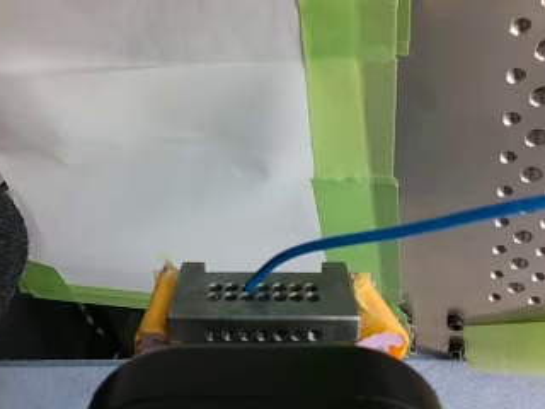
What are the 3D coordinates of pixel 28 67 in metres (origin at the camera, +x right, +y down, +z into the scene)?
(-0.143, -0.080, 0.299)

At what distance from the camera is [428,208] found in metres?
0.268

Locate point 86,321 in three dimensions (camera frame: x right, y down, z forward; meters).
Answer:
(-0.300, 0.188, 0.813)

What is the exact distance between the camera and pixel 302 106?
0.245 meters

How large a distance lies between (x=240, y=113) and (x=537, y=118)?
132 mm

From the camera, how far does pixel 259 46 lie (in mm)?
231

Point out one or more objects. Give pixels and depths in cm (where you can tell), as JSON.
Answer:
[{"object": "perforated table", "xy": [537, 103], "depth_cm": 21.5}, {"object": "blue cable", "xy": [435, 224]}]

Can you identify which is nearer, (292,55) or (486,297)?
(292,55)

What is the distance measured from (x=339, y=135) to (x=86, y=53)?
0.141 m

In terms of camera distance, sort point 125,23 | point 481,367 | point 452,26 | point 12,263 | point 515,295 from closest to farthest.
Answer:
point 452,26 < point 125,23 < point 515,295 < point 481,367 < point 12,263

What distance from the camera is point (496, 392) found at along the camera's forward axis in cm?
36.3

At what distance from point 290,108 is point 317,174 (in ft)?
0.134

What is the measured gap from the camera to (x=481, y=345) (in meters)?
0.325

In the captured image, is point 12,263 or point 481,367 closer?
point 481,367

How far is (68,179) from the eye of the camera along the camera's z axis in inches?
13.94

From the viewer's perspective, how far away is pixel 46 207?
15.14 inches

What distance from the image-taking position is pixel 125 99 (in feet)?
0.927

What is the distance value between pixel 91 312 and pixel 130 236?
50.6cm
